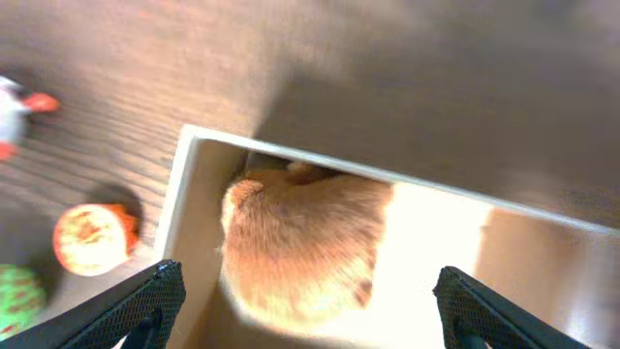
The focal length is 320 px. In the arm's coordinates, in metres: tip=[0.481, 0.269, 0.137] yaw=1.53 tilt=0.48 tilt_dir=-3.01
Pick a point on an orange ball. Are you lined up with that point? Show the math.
Orange ball: at (92, 237)
Where the gripper would land: (318, 248)
Error right in the image ≈ -0.167 m
Error up in the image ≈ -0.008 m (measured parallel to the ground, though from here the point appears above the landing spot)
Image right, in the arm's axes = (cos(yaw), sin(yaw)) = (cos(1.53), sin(1.53)) = (0.041, 0.999)
Image up, in the arm's axes = (-sin(yaw), cos(yaw)) = (-0.999, 0.041)
Move = error right * image right + error up * image up = -0.167 * (0.041, 0.999) + (-0.008) * (-0.999, 0.041) = (0.001, -0.167) m
Goal = tip + move = (0.481, 0.269) + (0.001, -0.167) = (0.482, 0.102) m
Length of the move = sqrt(0.001^2 + (-0.167)^2) = 0.167 m
Lined up (within 0.02 m)? 0.167 >= 0.02, so no
